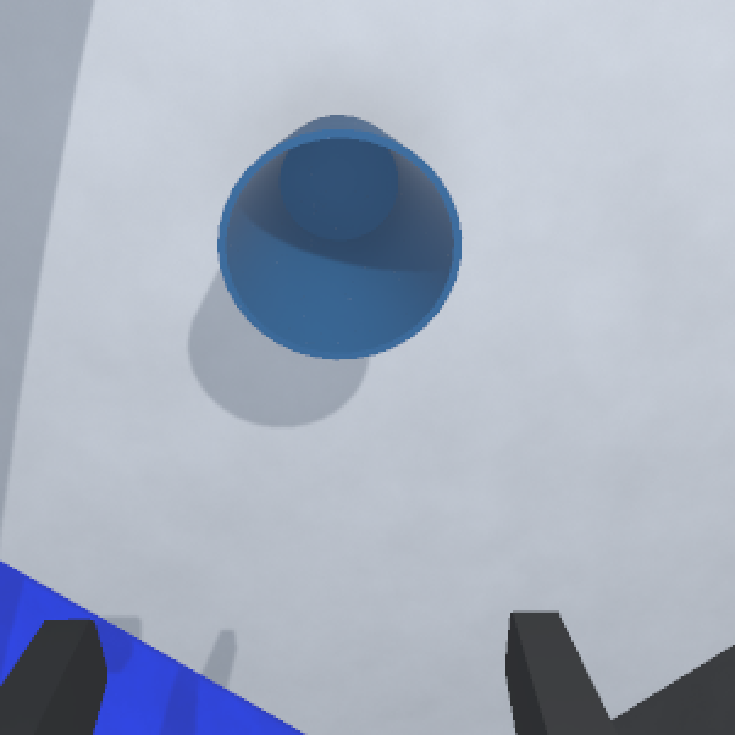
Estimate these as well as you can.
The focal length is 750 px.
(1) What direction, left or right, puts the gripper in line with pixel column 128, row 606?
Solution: Left.
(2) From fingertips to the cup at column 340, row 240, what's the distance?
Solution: 26.7 cm.
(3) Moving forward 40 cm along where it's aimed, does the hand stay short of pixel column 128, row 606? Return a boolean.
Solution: False
